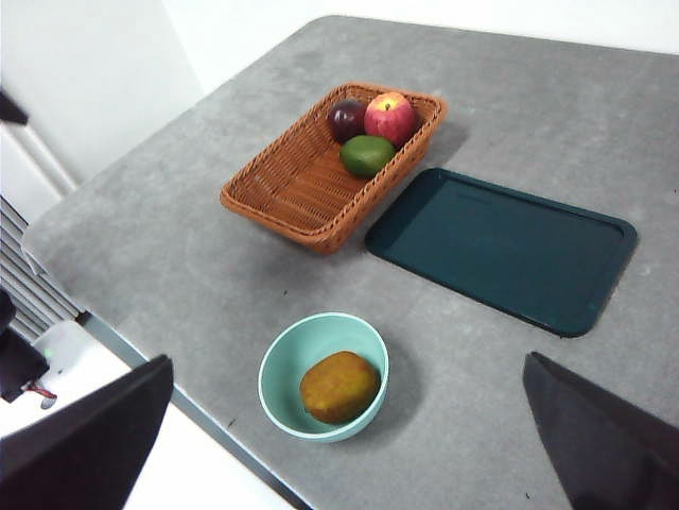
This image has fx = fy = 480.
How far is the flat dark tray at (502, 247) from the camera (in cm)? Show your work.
Actual span ≈ 26.8 cm
Opposite edges: (399, 196), (614, 287)
Span in the image = sqrt((614 - 399)^2 + (287 - 196)^2) = 233 px
Distance from the camera = focal length * actual span / span in the image = 480 * 26.8 / 233 = 55.2 cm
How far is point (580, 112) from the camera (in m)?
0.66
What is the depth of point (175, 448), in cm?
46.7
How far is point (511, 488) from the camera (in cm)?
38.3
